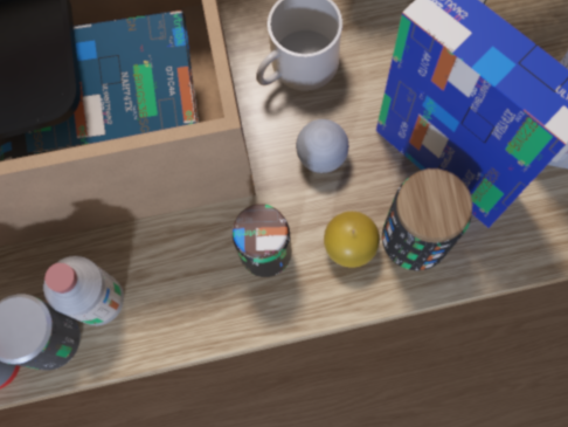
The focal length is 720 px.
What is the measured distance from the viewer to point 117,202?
0.843 metres

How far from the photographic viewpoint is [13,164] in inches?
27.68

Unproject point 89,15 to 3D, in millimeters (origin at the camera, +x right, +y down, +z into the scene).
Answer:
(-262, -266, 967)

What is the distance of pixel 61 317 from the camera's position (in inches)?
32.09

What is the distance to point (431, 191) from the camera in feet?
2.475

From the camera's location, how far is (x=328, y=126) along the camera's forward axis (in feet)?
2.860

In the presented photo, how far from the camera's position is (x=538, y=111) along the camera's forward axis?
0.631m

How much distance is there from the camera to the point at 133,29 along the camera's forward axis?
0.853 m

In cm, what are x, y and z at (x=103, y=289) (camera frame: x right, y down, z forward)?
(-20.0, 8.4, 79.8)

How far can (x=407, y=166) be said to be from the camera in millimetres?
921

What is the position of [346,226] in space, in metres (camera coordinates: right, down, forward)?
(0.073, 0.015, 0.838)

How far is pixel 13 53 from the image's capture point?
0.854 m
